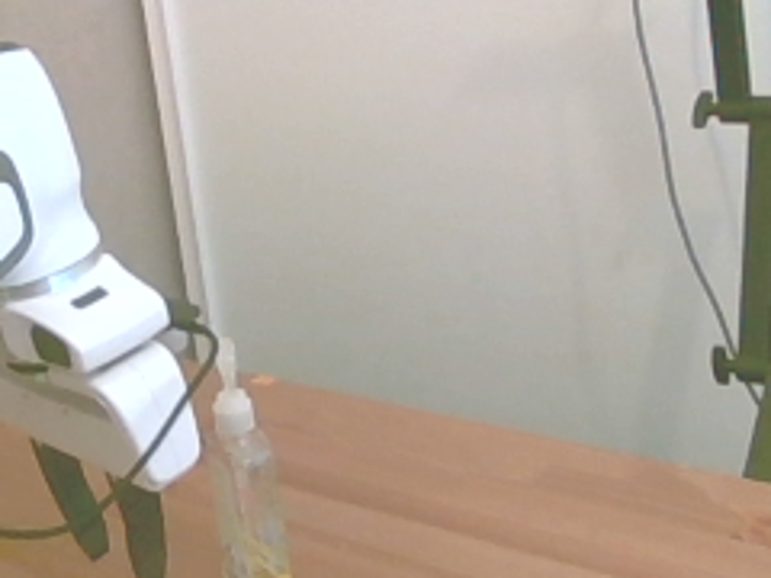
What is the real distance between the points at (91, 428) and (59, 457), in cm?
9.1
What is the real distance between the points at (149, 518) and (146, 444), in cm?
9.2
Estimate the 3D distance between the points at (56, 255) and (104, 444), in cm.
11.4
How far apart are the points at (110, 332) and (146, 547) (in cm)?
16.2
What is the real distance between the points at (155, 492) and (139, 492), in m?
0.013
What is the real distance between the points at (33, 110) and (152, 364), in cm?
15.4
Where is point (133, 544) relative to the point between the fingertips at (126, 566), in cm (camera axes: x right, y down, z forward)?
0.8, -2.7, -4.7
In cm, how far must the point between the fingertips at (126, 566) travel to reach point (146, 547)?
5.7
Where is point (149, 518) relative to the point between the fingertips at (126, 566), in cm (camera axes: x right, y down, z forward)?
1.9, -4.4, -5.3
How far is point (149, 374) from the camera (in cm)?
70.0
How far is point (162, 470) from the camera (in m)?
0.702
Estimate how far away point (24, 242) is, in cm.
67.2
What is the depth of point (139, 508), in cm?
75.9
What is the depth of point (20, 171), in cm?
68.2
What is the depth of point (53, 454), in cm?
81.2
